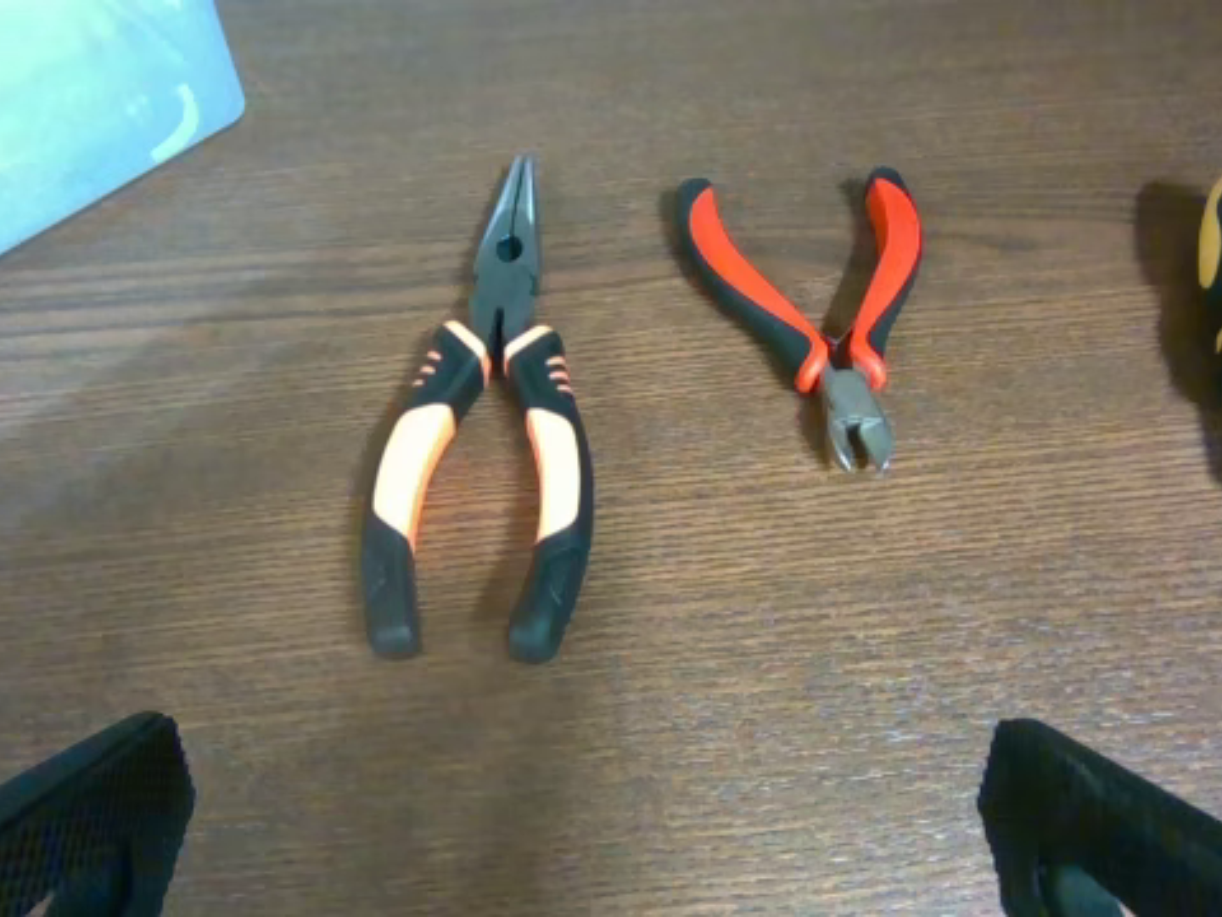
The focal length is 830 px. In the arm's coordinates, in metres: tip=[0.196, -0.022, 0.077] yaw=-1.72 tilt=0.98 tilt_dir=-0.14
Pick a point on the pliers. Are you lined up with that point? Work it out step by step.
Pliers: at (551, 444)
Spot straight below the gripper: (589, 849)
Gap right in the image ~ -0.009 m
Gap up in the image ~ 0.090 m
Image right, in the arm's axes = (cos(yaw), sin(yaw)) = (cos(-1.72), sin(-1.72)) = (-0.149, -0.989)
Image up, in the arm's axes = (-sin(yaw), cos(yaw)) = (0.989, -0.149)
Move = gap right * image right + gap up * image up = -0.009 * (-0.149, -0.989) + 0.090 * (0.989, -0.149) = (0.090, -0.005) m
Goal = tip + move = (0.196, -0.022) + (0.090, -0.005) = (0.286, -0.027) m
Distance to move = sqrt(0.090**2 + (-0.005)**2) = 0.090 m
Lined up (within 0.02 m)? 0.090 >= 0.02, so no
